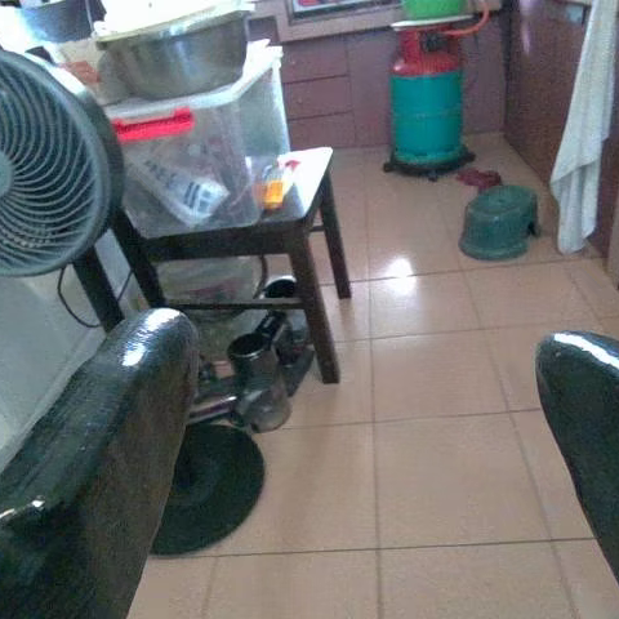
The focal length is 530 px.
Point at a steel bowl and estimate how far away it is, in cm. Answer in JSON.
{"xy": [192, 54], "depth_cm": 84.4}
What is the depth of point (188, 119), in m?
0.831
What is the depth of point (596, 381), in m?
0.081
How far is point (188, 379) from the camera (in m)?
0.095
